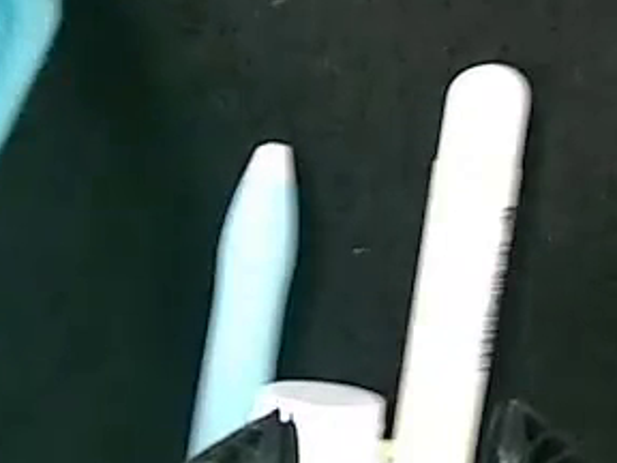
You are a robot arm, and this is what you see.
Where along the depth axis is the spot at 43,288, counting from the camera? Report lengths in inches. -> I'd estimate 6.8 in.
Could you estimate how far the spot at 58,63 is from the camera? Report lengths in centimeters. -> Looks like 17.1 cm.
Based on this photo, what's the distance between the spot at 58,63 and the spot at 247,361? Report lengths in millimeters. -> It's about 60 mm.
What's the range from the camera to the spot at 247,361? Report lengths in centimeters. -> 16.1 cm or so.
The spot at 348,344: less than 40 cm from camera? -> Yep.
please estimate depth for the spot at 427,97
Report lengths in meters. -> The spot at 427,97 sits about 0.163 m away.
